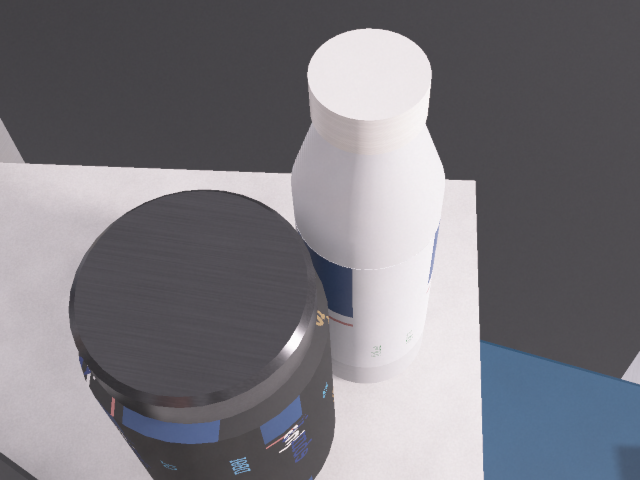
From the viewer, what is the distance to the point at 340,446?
0.299m

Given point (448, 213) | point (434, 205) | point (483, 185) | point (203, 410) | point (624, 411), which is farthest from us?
point (483, 185)

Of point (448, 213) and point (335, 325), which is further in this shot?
point (448, 213)

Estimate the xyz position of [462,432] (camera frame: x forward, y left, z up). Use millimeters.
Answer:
(300, -51, -69)

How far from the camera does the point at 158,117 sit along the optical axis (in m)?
0.823

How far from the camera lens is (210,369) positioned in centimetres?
20.4

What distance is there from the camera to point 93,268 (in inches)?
8.68

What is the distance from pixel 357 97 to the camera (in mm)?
200

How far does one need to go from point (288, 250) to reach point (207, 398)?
0.045 metres

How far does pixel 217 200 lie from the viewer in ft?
0.756

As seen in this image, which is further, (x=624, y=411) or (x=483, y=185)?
(x=483, y=185)

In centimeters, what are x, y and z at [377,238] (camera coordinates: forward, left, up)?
(22.7, -1.6, 0.0)

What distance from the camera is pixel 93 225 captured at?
0.354 m

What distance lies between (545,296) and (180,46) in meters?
0.439

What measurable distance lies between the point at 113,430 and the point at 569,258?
0.580m

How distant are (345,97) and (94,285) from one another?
8.1 cm

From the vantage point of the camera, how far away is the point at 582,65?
59.4 centimetres

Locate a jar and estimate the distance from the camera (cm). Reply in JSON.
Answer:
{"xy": [208, 339], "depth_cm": 20.8}
